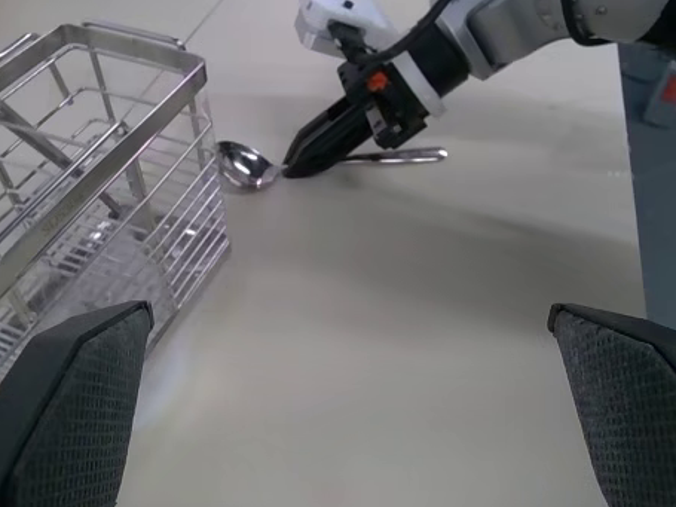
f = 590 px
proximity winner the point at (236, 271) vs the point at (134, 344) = point at (134, 344)
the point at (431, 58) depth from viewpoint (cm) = 35.5
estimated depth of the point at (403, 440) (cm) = 28.0
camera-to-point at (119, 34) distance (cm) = 27.1
